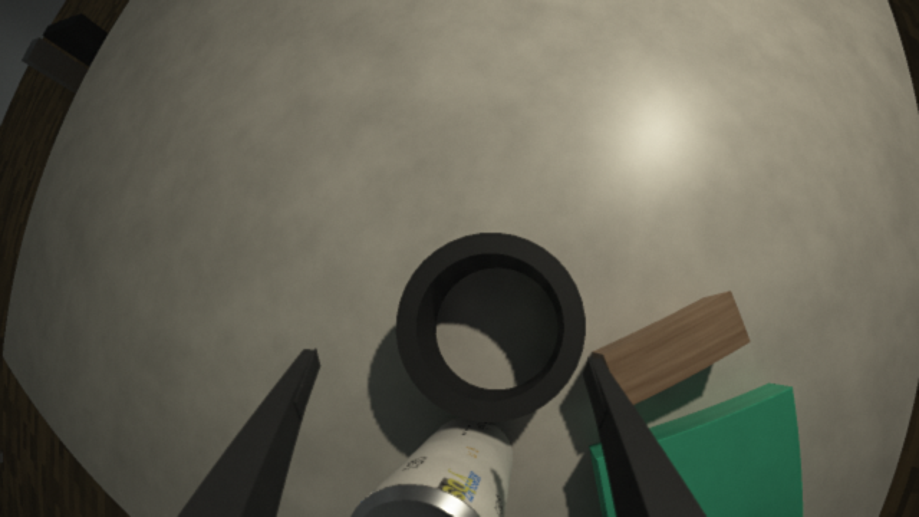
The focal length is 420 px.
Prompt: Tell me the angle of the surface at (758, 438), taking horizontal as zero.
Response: 0°

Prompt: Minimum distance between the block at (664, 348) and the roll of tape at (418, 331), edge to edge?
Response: 1.2 centimetres

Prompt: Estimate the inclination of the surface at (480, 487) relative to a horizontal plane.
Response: 90°

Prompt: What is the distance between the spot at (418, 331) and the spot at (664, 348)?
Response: 13.1 centimetres

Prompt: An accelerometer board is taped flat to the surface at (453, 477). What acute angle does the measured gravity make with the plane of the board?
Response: 0°

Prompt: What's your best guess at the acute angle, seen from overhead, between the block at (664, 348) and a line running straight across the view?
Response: 22°

